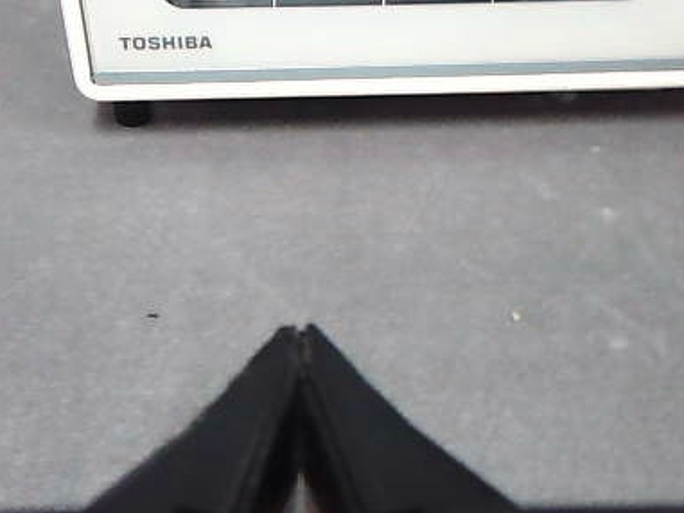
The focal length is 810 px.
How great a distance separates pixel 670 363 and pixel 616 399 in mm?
28

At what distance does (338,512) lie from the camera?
9.1cm

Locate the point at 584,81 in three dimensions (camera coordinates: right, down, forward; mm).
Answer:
(115, -84, 391)

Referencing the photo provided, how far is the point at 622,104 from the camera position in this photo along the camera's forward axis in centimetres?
43.4

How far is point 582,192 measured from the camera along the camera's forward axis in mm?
370

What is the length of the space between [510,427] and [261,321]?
0.306 ft

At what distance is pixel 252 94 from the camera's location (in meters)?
0.377

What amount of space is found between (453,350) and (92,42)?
20.7 centimetres

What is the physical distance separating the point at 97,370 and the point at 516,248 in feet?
0.558

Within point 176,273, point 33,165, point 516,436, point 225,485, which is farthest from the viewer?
point 33,165

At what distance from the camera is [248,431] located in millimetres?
96

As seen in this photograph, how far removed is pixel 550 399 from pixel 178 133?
0.220 meters

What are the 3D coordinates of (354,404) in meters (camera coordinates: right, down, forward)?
(0.001, 0.018, 0.103)

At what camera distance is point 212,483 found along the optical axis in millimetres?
85

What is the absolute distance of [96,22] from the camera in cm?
34.8

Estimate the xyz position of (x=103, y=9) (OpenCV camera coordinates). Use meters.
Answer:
(-0.104, -0.108, 0.344)

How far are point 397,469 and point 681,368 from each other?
231 mm

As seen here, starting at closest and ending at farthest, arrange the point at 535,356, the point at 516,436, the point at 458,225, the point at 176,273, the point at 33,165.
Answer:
the point at 516,436, the point at 535,356, the point at 176,273, the point at 458,225, the point at 33,165

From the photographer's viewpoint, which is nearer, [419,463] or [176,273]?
[419,463]

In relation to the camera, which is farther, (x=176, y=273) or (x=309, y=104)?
(x=309, y=104)

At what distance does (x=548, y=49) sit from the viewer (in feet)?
1.249

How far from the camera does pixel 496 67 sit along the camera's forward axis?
0.384 m

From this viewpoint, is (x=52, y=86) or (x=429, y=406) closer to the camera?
(x=429, y=406)
